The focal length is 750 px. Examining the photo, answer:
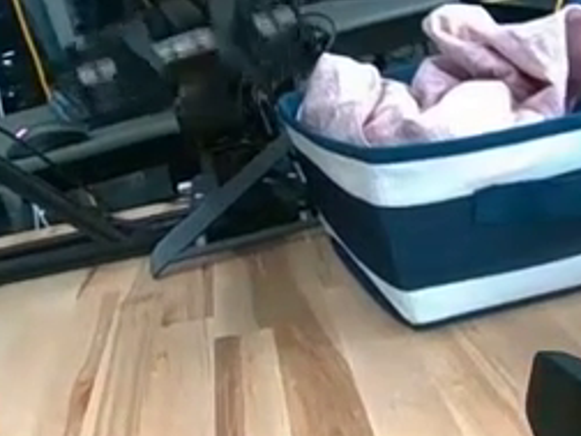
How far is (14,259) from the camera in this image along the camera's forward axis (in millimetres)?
782

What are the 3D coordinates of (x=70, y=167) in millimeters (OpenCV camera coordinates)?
(-322, -74, 1059)

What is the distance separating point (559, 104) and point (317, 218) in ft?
0.910

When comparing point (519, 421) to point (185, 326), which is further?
point (185, 326)

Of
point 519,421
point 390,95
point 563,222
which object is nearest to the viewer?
point 519,421

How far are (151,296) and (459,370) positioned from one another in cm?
30.0

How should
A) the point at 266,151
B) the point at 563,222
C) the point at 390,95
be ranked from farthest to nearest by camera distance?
1. the point at 266,151
2. the point at 390,95
3. the point at 563,222

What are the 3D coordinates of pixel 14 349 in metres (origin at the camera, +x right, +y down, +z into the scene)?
(-0.232, 0.110, 0.599)

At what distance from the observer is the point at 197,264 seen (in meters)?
0.711

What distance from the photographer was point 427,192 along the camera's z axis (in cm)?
45.4

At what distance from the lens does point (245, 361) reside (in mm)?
516

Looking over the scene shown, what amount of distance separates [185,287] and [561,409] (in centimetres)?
57.3

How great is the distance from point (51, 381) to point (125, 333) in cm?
7.7

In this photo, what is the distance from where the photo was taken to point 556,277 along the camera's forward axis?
51.1cm

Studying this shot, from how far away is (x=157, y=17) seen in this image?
59.0 centimetres

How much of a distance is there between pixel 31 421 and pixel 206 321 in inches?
6.24

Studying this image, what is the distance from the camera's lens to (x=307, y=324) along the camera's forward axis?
55.0 cm

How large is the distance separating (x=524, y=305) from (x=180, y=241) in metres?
0.327

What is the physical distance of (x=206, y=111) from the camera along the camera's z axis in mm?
715

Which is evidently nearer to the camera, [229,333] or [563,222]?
[563,222]

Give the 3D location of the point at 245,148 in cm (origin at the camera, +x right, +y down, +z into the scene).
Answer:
(-4.8, -6.9, 75.4)

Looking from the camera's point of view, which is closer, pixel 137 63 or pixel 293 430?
pixel 293 430

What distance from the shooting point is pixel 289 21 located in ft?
1.949
